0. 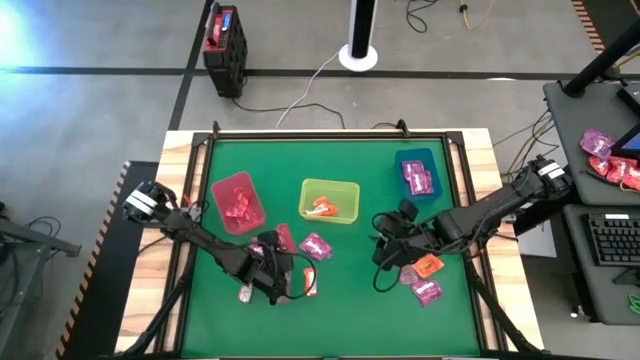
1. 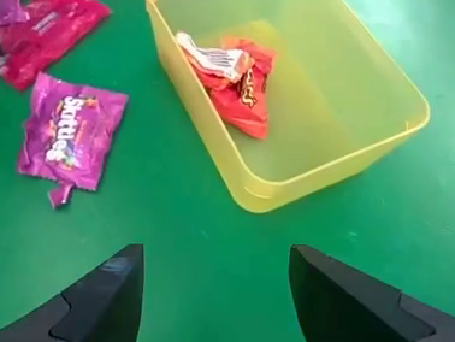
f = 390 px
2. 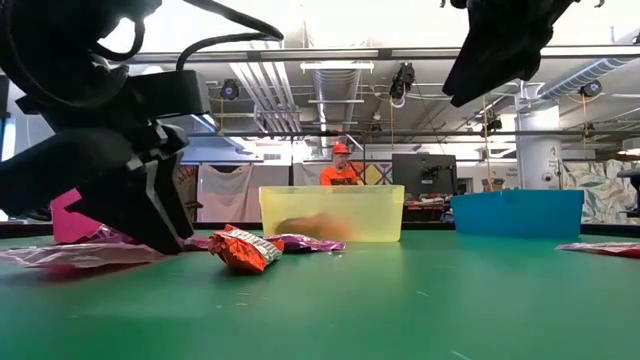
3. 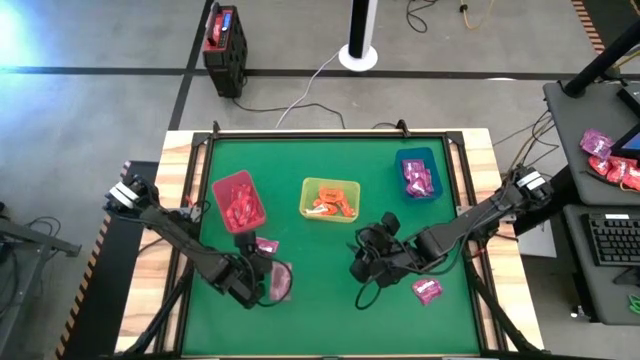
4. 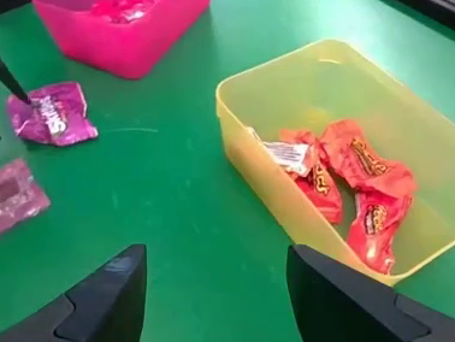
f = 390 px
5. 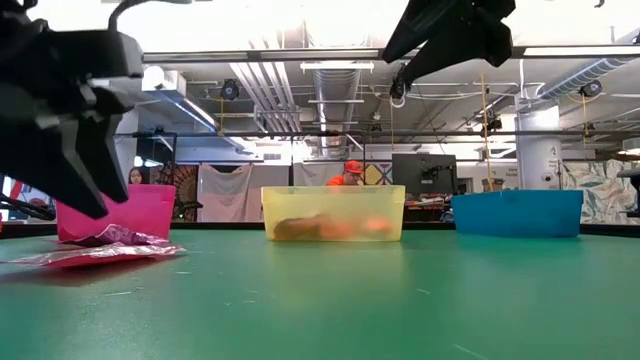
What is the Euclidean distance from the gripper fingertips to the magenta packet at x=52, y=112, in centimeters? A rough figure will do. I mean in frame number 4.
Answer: 30
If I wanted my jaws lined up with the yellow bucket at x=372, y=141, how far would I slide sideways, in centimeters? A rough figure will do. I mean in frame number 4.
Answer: right by 14
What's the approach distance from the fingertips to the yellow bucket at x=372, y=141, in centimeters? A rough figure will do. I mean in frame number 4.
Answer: 23
